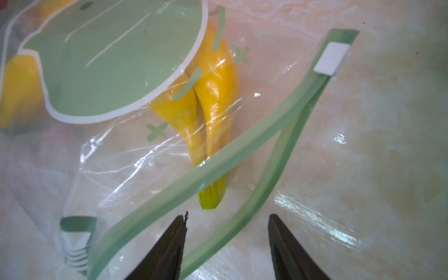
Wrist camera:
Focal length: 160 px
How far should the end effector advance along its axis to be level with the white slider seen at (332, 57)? about 2.5 cm
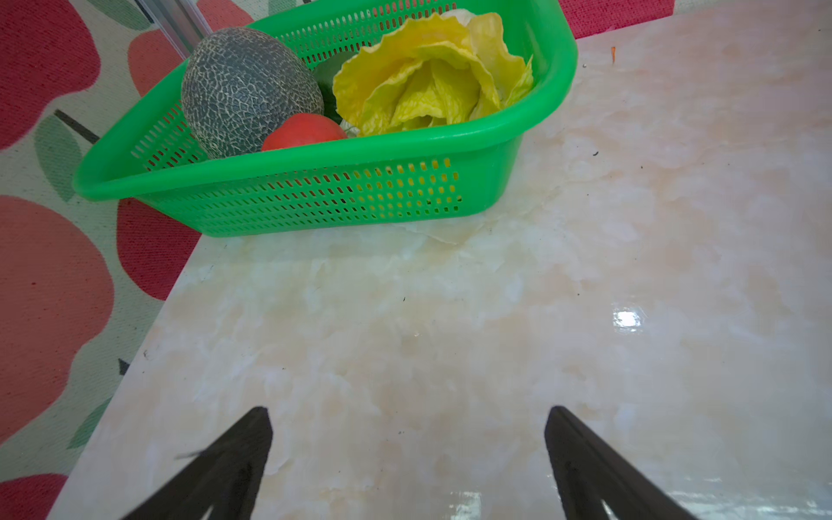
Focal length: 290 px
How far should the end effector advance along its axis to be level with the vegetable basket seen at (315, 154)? about 11.6 cm
